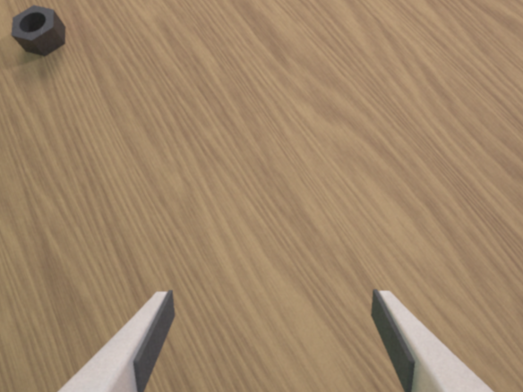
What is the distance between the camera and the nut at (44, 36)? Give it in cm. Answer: 28.6 cm
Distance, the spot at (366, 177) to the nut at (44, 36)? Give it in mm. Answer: 258 mm
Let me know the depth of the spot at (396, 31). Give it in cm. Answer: 28.2 cm
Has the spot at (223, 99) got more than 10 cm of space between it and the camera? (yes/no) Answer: yes
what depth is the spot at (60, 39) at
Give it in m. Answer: 0.296 m
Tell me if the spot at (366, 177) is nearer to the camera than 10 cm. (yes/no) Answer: no
